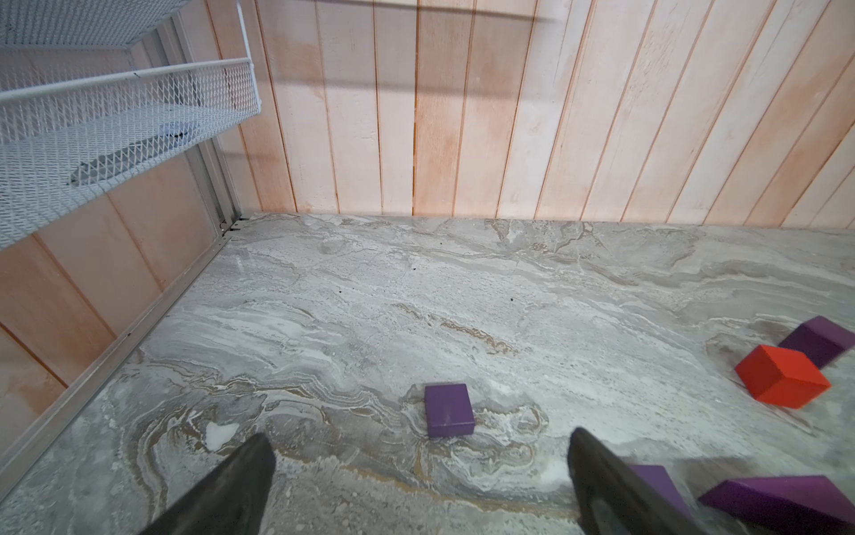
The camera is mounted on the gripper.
Which side border of the image, left or right, has less space between it and the purple brick at [654, 474]?
(1) right
(2) left

1

A list of the two items meant to run from left to right was accidentally written right to left. Which item heads that mistaken list, the purple cube at [446, 398] or the purple brick at [654, 474]?
(1) the purple brick
(2) the purple cube

1

